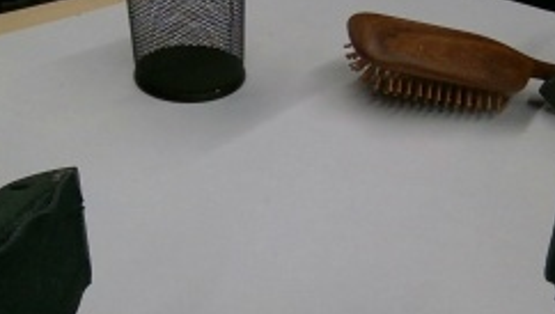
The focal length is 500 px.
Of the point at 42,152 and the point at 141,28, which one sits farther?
the point at 141,28

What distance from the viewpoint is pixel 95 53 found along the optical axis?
408mm

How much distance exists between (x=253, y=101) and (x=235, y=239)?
5.44 inches

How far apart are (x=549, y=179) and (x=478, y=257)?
9.8 centimetres

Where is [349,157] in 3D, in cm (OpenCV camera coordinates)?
(4.5, 0.0, 31.3)

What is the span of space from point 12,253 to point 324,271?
0.181 meters

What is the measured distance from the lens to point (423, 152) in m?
0.323

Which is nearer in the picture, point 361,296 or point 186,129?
point 361,296

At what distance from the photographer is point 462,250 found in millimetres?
252

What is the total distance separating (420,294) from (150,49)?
9.13 inches

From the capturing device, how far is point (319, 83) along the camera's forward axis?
1.276ft

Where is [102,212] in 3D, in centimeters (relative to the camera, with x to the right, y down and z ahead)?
(-9.1, 2.9, 25.9)

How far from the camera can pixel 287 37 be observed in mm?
458

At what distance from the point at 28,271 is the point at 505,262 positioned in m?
0.235

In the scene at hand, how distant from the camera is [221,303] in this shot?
0.216 meters

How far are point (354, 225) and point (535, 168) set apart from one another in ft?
0.460

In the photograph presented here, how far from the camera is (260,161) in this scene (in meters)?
0.304

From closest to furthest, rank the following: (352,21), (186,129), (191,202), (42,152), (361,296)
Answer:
1. (361,296)
2. (191,202)
3. (42,152)
4. (186,129)
5. (352,21)

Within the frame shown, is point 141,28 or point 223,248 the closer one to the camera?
point 223,248

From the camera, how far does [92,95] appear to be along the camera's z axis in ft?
1.164

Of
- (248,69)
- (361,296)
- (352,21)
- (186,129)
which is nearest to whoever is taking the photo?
(361,296)

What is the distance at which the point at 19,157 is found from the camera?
0.292m

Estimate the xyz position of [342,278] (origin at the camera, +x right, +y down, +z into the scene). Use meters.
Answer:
(0.031, 0.058, 0.232)
